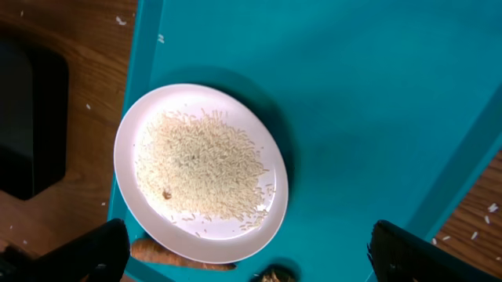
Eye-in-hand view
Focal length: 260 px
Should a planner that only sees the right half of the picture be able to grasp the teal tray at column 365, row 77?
yes
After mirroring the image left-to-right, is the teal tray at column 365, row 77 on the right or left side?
left
